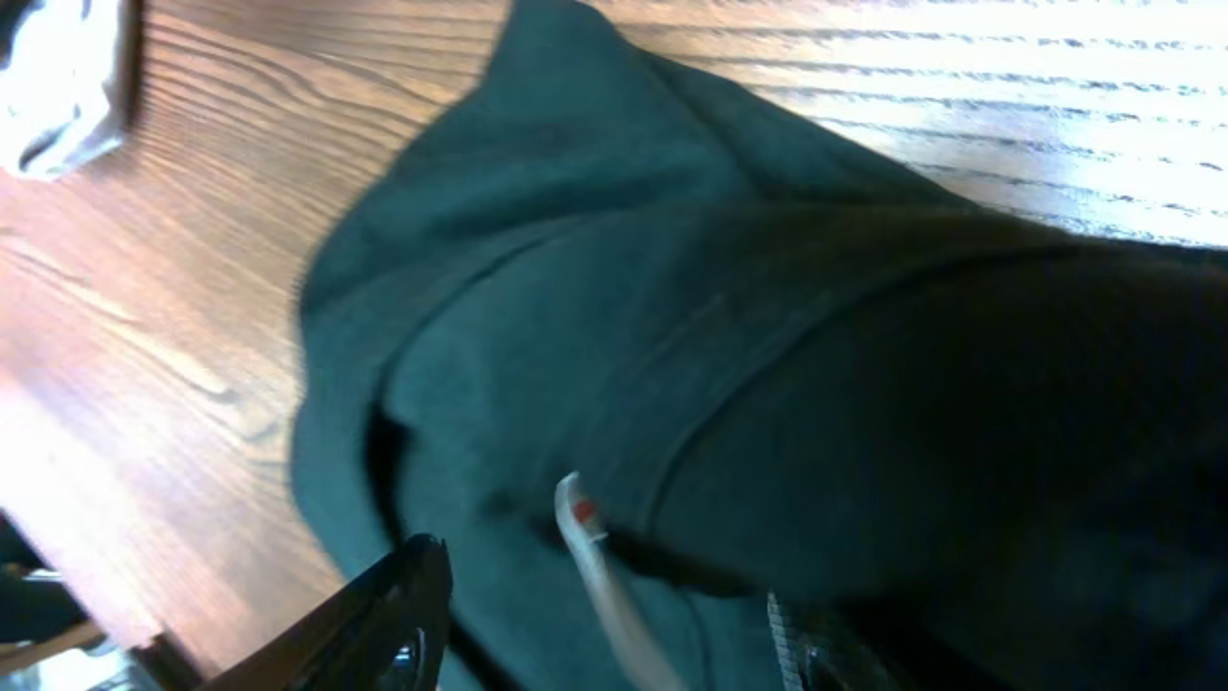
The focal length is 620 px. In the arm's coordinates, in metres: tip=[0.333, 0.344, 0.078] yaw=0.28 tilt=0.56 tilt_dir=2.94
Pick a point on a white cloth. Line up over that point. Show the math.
White cloth: pixel (66, 70)
Spot straight below the gripper: (765, 421)
Error right in the picture ~ -0.322 m
Error up in the picture ~ 0.123 m
Picture right, in the arm's axes = (cos(yaw), sin(yaw)) = (cos(0.28), sin(0.28)) = (0.961, 0.276)
Picture up, in the arm's axes = (-sin(yaw), cos(yaw)) = (-0.276, 0.961)
Move = error right * picture right + error up * picture up = -0.322 * (0.961, 0.276) + 0.123 * (-0.276, 0.961) = (-0.343, 0.029) m
Goal = tip + move = (0.333, 0.344) + (-0.343, 0.029) = (-0.010, 0.373) m
Distance to move = sqrt((-0.343)**2 + 0.029**2) = 0.344 m
Lined up before the move (within 0.02 m)? 0.344 >= 0.02, so no
